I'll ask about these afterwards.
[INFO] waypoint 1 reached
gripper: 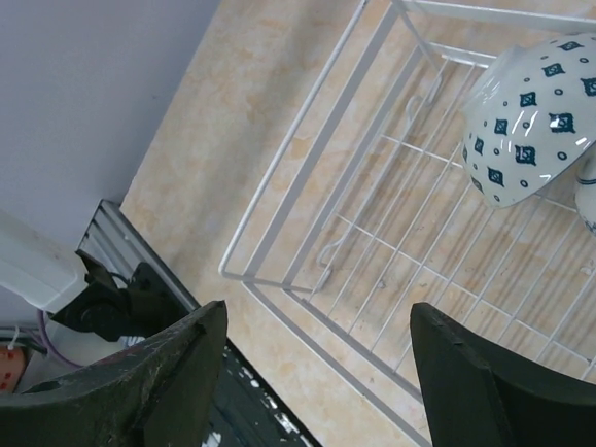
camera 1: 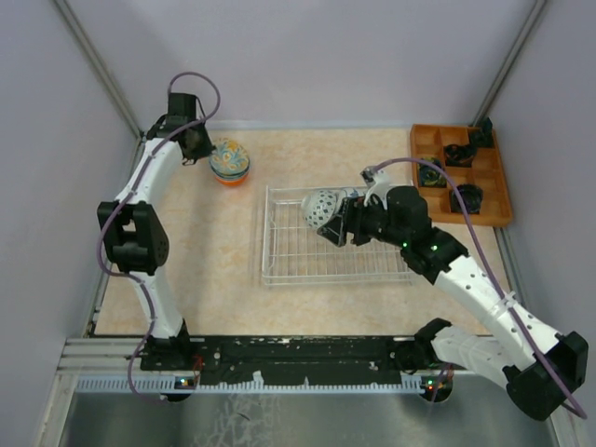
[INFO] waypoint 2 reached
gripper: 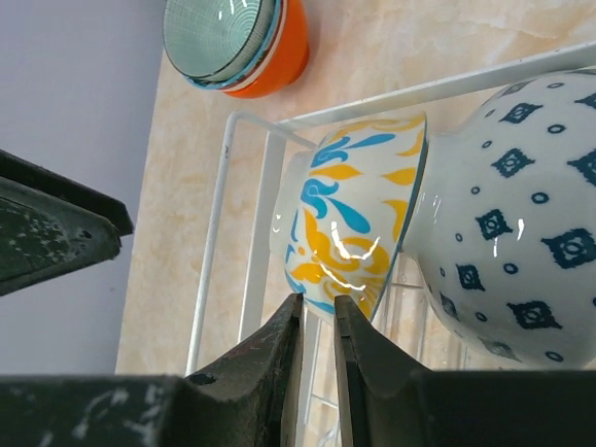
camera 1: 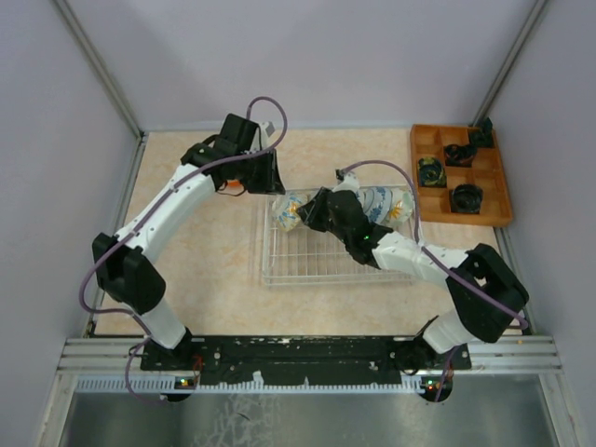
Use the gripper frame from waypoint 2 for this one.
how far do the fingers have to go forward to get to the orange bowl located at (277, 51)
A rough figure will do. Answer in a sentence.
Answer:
It's 0.26 m.
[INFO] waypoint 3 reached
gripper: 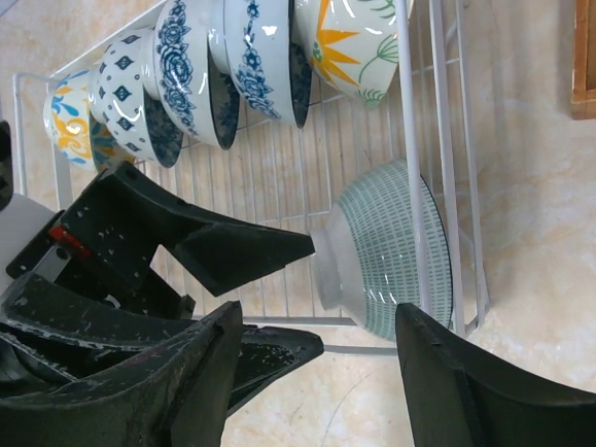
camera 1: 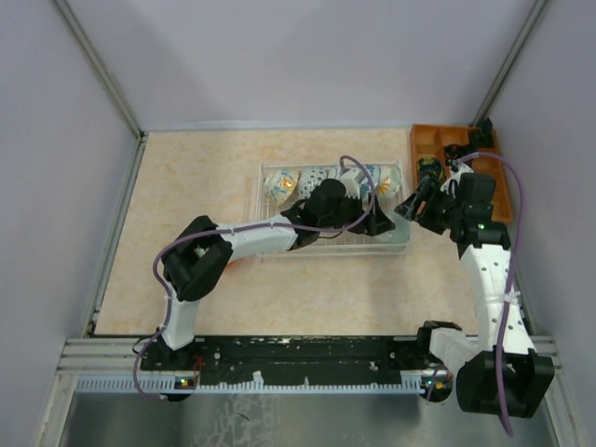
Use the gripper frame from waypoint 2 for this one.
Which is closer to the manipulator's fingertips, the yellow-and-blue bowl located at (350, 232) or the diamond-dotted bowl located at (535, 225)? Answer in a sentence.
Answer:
The yellow-and-blue bowl is the closer one.
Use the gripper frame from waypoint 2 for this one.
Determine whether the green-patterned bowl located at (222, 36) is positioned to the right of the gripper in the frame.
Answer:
no
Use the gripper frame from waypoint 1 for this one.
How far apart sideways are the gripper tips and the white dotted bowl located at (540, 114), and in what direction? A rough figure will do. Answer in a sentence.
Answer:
That's 0.11 m to the right.
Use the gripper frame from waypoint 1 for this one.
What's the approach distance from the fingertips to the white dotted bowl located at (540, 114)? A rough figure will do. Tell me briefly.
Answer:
0.11 m in the pointing direction.
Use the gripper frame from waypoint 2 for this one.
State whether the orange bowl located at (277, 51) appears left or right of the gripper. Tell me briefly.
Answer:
From what I can see, left.
